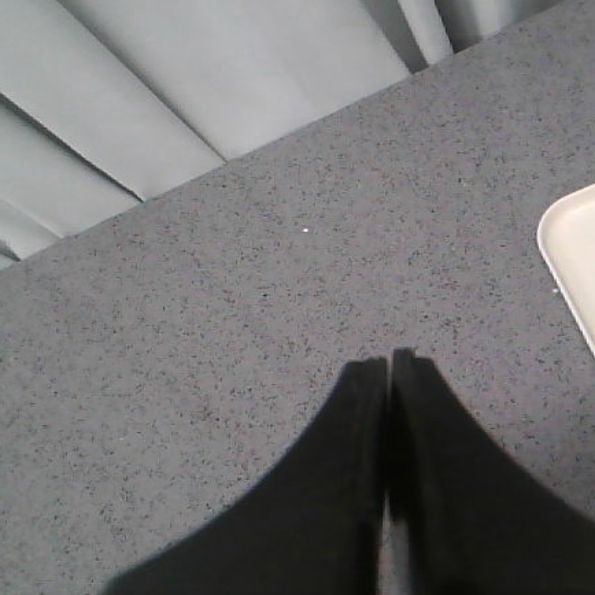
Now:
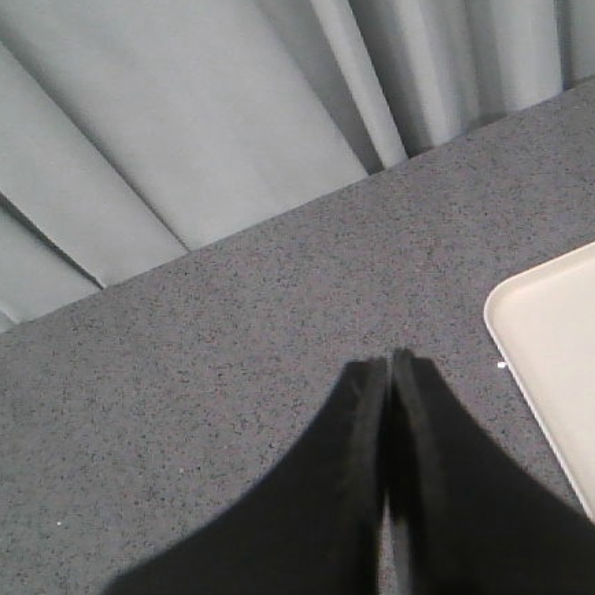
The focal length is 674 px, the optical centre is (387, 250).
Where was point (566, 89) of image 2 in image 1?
out of view
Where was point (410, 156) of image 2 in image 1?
[456, 51]
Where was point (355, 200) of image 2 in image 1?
[397, 104]
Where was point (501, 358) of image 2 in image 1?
[555, 284]
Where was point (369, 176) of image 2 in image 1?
[411, 75]
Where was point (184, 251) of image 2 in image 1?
[221, 162]
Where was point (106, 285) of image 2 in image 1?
[145, 199]
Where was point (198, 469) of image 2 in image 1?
[249, 391]
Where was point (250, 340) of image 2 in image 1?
[293, 259]
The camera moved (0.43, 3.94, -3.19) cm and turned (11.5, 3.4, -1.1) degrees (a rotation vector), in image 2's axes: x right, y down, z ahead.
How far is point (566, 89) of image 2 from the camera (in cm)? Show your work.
Same point in image 1: out of view, so can't triangulate
Estimated depth ≈ 68.3 cm
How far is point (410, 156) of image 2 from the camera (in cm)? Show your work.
Same point in image 1: (456, 51)
Lens distortion: small
With the camera's turn undone = (456, 51) rotated by (-11.5, -3.4, 1.1) degrees = (416, 193)
Disparity in y = 193 - 156 = 37 px
Pixels from centre = 193 - 250 = -57 px
Depth = (focal length * move down - pixels from centre * move ahead) / disparity = (674 * 3.94 - (-57) * (-3.19)) / 37 = (2655.56 - 181.83) / 37 = 2473.73 / 37 = 66.9 cm
